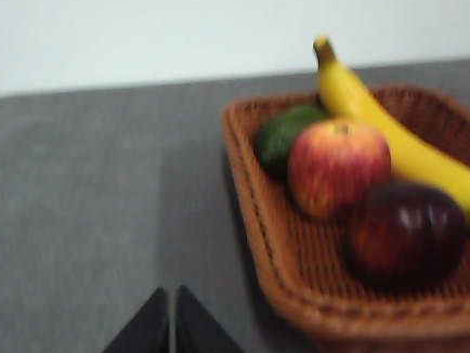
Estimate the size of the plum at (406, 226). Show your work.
Actual size ~ 6.0 cm
Opposite edges: (400, 289), (412, 182)
Apparent size = sqrt((412 - 400)**2 + (289 - 182)**2) = 108 px
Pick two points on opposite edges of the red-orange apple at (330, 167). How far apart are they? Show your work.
Actual size ~ 7.2 cm
Opposite edges: (295, 199), (375, 129)
Apparent size = sqrt((375 - 295)**2 + (199 - 129)**2) = 106 px
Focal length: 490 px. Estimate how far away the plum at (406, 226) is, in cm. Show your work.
Depth = focal length * actual size / apparent size = 490 * 6.0 / 108 = 27.2 cm
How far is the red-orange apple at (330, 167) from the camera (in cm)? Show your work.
Depth = focal length * actual size / apparent size = 490 * 7.2 / 106 = 33.3 cm
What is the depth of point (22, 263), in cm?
36.0
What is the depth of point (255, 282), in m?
0.32
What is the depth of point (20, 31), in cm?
68.6
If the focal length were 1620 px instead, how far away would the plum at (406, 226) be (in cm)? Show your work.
Depth = focal length * actual size / apparent size = 1620 * 6.0 / 108 = 90.0 cm
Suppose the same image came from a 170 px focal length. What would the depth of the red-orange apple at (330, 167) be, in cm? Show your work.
Depth = focal length * actual size / apparent size = 170 * 7.2 / 106 = 11.5 cm
